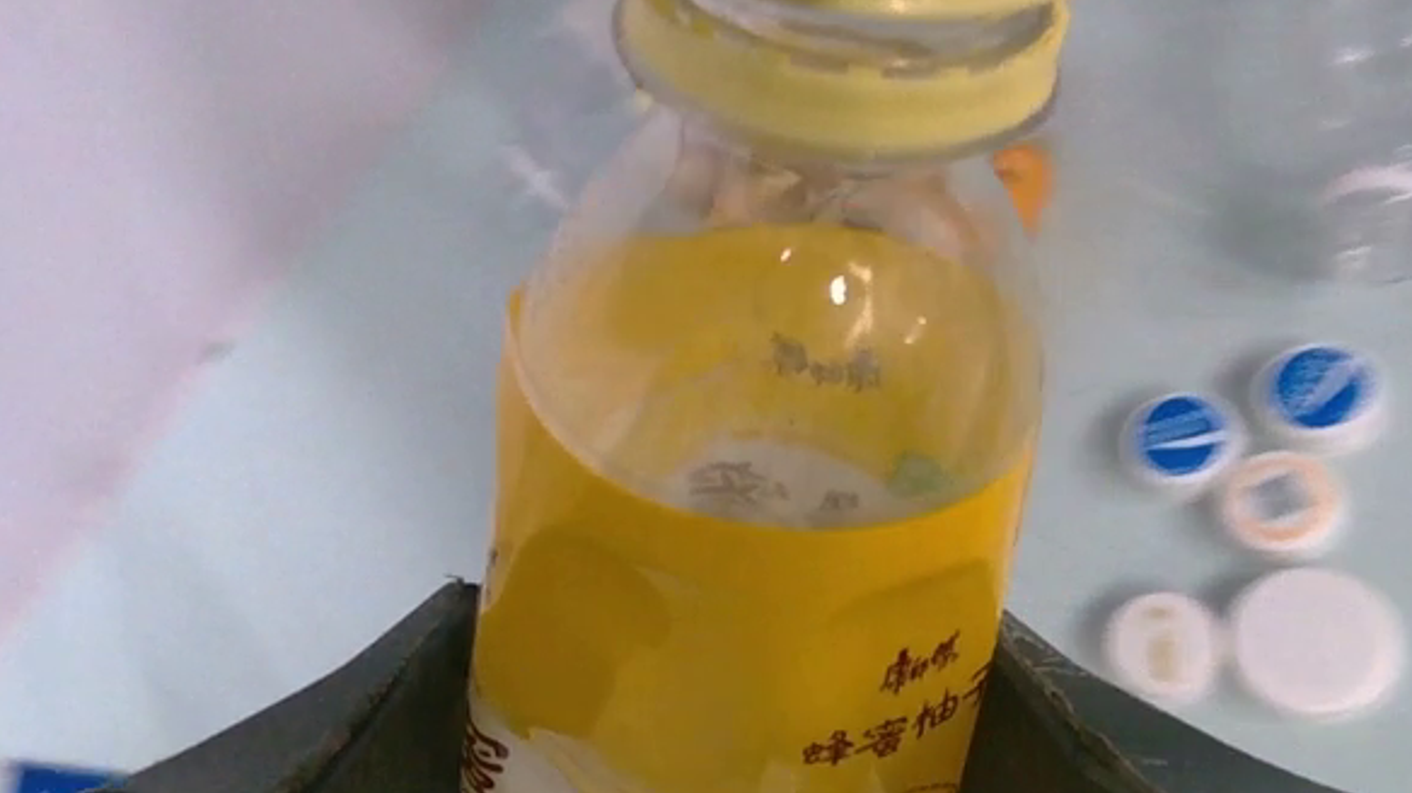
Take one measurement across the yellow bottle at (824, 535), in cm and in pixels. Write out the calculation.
Physical size ≈ 5.0 cm
Edges: (499, 494), (1006, 558)
Size in the image = √((1006 − 499)² + (558 − 494)²) = 511 px
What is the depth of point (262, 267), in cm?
64.2
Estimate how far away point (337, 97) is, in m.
0.62
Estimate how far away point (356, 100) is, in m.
0.62
